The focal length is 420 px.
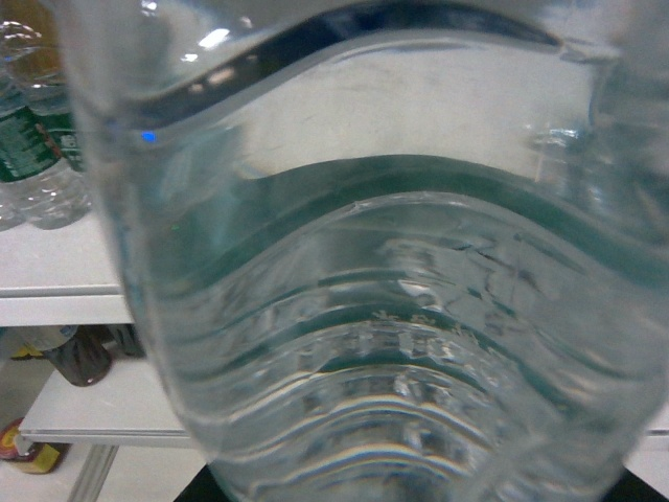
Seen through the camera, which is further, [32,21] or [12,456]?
[12,456]

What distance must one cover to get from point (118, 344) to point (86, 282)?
315mm

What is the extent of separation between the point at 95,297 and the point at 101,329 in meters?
0.335

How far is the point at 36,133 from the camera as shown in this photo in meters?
0.377

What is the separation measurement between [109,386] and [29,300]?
0.325 meters

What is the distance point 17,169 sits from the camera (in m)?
0.378

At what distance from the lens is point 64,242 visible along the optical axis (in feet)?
1.378

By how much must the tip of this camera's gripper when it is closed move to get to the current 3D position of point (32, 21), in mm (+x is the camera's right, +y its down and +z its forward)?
(-241, -202, 208)

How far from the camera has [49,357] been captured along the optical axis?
58.3 cm

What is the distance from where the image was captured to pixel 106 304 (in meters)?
0.360

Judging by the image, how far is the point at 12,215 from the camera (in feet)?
1.431

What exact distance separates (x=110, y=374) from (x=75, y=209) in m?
0.333

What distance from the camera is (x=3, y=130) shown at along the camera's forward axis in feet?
1.172

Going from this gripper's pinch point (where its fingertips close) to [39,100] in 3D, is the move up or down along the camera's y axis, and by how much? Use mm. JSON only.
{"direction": "up", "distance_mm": 155}

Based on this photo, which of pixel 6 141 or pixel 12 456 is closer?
pixel 6 141

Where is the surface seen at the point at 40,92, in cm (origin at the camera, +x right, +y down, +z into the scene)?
(-24.7, -13.7, 33.7)

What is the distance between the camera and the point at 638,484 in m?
0.081

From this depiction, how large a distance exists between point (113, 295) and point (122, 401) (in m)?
0.343

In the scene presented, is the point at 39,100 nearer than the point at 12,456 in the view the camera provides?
Yes

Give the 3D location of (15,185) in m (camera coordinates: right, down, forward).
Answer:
(-0.307, -0.070, 0.387)

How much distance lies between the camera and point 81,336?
59.9cm

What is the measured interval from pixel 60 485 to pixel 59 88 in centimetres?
78.2

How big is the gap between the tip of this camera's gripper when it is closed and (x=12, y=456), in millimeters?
854

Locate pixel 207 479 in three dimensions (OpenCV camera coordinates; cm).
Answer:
(-2.9, 4.6, 8.8)
